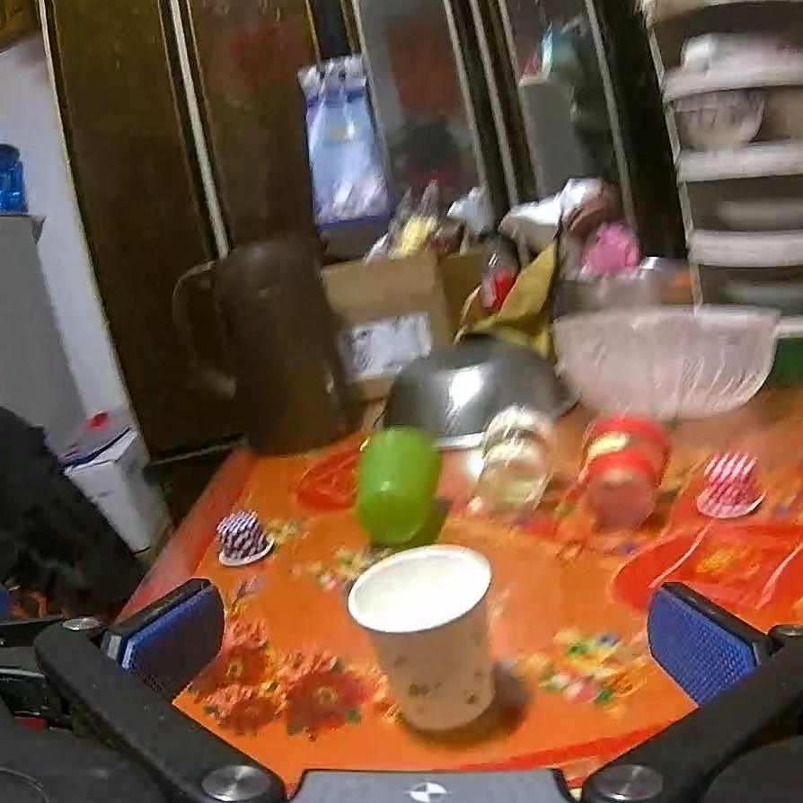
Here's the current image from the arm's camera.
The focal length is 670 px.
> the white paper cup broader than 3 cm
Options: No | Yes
Yes
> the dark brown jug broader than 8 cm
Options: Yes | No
Yes
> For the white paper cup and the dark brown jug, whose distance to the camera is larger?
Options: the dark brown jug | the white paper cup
the dark brown jug
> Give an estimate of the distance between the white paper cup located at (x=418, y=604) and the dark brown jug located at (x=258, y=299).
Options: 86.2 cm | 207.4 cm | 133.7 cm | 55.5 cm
55.5 cm
